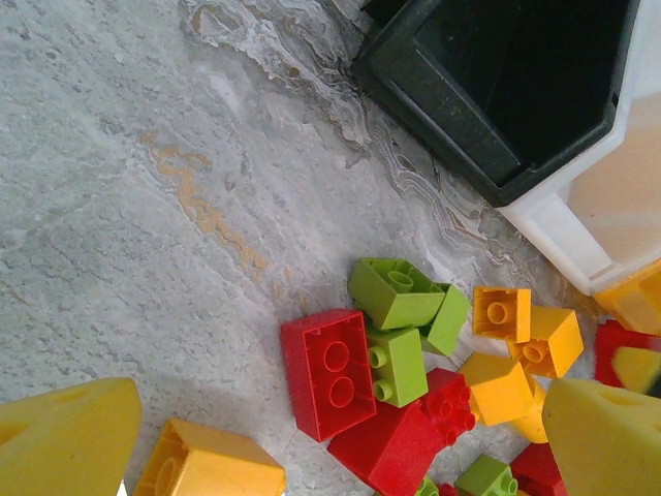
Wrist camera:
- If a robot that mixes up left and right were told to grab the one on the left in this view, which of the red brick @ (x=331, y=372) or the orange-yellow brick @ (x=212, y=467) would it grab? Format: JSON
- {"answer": "the red brick"}
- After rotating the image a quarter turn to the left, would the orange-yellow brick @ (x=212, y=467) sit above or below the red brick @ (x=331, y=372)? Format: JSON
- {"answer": "below"}
